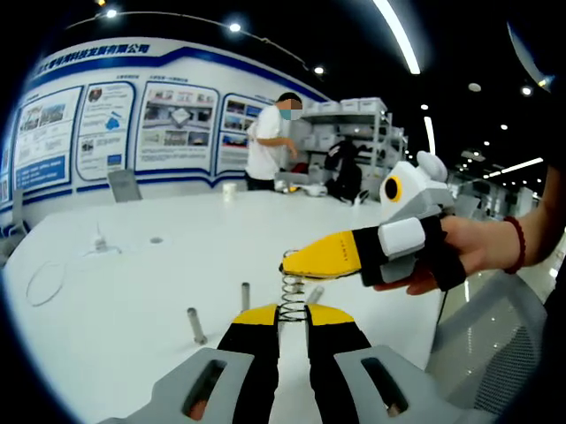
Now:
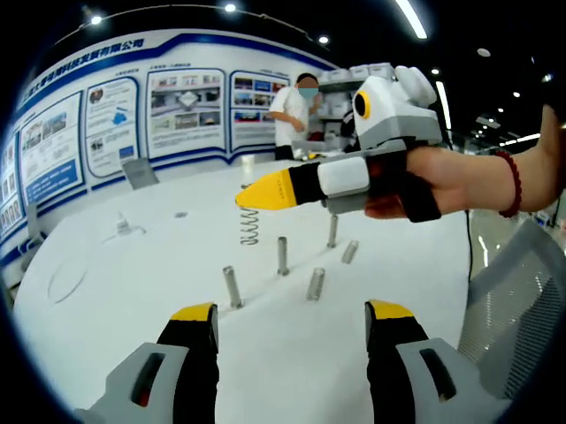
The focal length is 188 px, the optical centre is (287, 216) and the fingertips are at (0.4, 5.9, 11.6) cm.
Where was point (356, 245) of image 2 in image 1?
[322, 290]
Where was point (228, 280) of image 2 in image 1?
[191, 319]
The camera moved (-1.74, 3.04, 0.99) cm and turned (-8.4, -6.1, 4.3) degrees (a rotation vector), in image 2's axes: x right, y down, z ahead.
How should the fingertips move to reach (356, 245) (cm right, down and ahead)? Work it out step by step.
Match in image 1: (322, 290)
Lens distortion: too large to triangulate
Depth by eye ≈ 30.9 cm
Right of the camera ≈ 12.0 cm
Down from the camera ≈ 5.0 cm
From the fingertips = (right, down, depth) - fingertips = (12.0, 5.0, 30.9) - (0.4, 5.9, 11.6) = (11.6, -0.9, 19.3) cm
Between the fingers? no
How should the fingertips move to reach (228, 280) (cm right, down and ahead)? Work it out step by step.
Match in image 1: (191, 319)
Lens distortion: too large to triangulate
Depth by eye ≈ 18.2 cm
Right of the camera ≈ -6.2 cm
Down from the camera ≈ 6.7 cm
From the fingertips = (right, down, depth) - fingertips = (-6.2, 6.7, 18.2) - (0.4, 5.9, 11.6) = (-6.6, 0.8, 6.6) cm
Between the fingers? no
